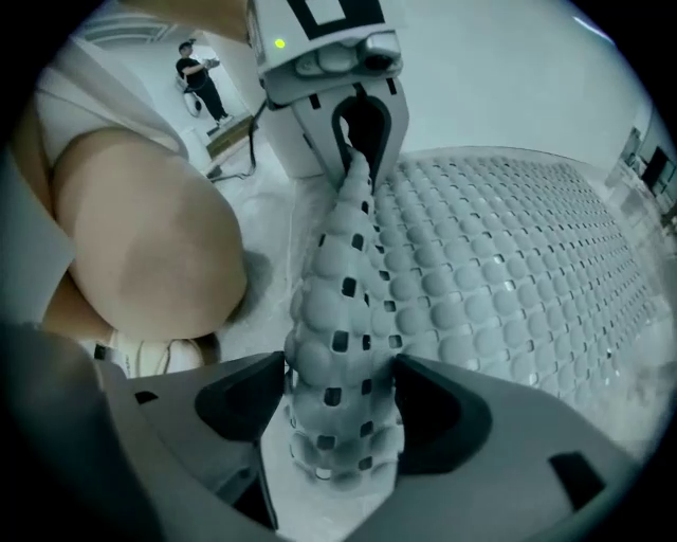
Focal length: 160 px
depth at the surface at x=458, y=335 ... 0.10 meters.
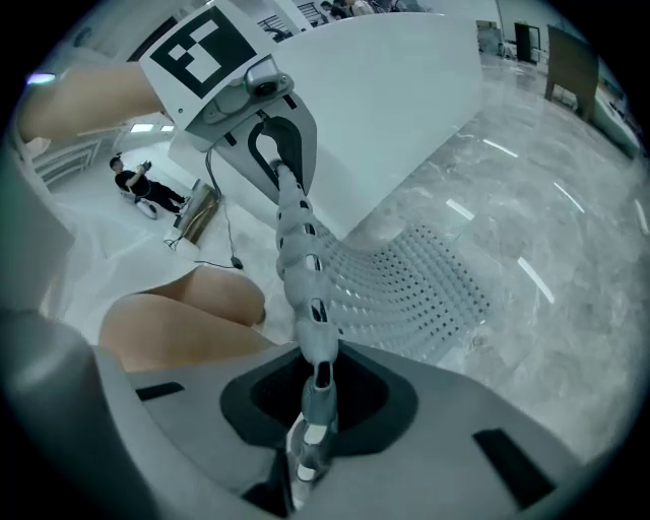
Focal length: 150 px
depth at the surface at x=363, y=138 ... 0.37 meters.
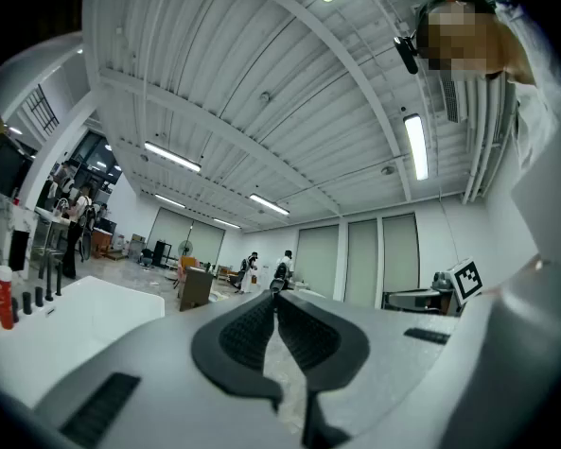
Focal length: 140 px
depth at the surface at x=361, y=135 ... 1.69 meters.
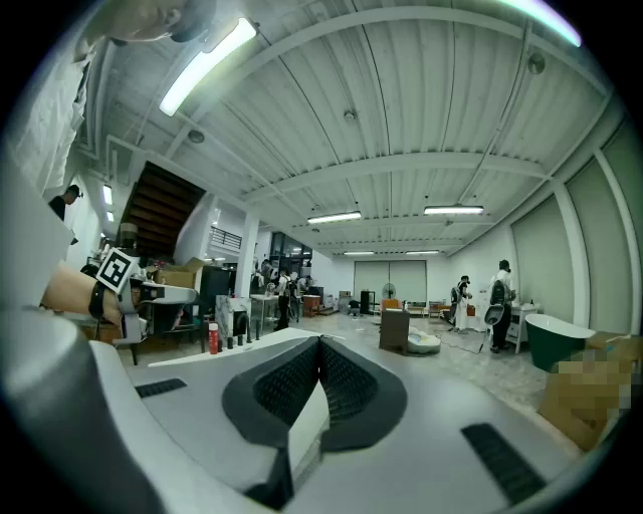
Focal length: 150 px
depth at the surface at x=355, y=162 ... 1.96 meters.
